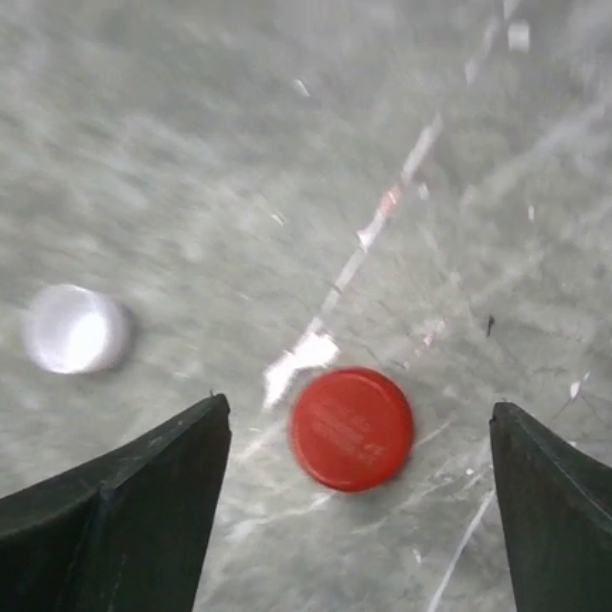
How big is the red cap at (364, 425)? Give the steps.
Physical size ≈ 4.0 cm
Edges: (294, 449), (409, 410)
Size in the image = √((409 − 294)² + (449 − 410)²) = 121 px
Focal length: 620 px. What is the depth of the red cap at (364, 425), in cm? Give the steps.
Distance = focal length × physical size ÷ size in the image = 620 × 4.0 ÷ 121 = 20.5 cm
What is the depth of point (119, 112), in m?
0.231
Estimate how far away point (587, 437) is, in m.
0.194
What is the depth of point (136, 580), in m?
0.095
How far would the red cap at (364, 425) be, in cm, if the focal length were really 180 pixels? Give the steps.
Distance = focal length × physical size ÷ size in the image = 180 × 4.0 ÷ 121 = 6.0 cm
